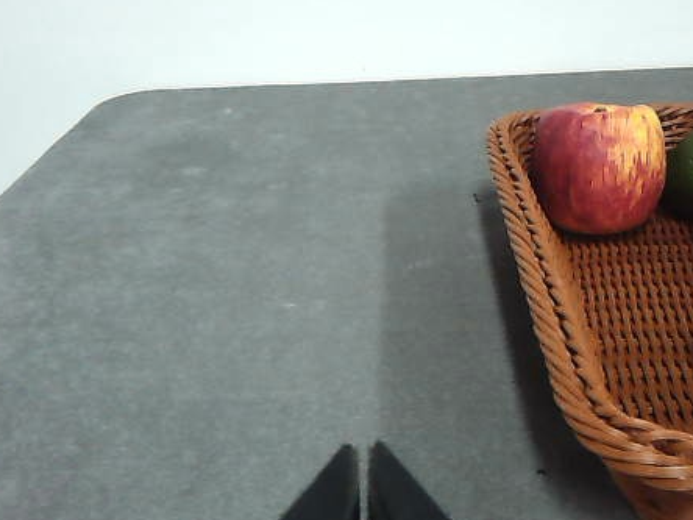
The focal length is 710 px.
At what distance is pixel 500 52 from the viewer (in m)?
0.700

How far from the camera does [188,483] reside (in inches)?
10.62

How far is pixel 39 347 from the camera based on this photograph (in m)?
0.352

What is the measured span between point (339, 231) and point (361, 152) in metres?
0.132

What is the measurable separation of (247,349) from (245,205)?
163 mm

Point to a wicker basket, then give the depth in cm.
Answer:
(565, 295), 26.5 cm

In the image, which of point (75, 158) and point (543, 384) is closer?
point (543, 384)

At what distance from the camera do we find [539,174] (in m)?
0.385

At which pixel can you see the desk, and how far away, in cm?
[197,311], 37.2 cm

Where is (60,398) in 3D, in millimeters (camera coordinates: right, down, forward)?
(-127, 62, 317)

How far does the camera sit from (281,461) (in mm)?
277

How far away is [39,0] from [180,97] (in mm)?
153

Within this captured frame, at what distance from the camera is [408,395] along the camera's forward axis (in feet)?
1.003

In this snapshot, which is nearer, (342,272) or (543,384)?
(543,384)

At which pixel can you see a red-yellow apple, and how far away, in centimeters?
(600, 164), 36.1 centimeters

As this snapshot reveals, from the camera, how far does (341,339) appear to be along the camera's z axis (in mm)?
344

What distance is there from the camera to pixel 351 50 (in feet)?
2.305

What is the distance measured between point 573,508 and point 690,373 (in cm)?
8.7

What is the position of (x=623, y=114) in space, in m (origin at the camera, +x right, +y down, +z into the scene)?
(0.143, -0.075, 0.369)

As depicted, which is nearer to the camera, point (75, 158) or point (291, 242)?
point (291, 242)
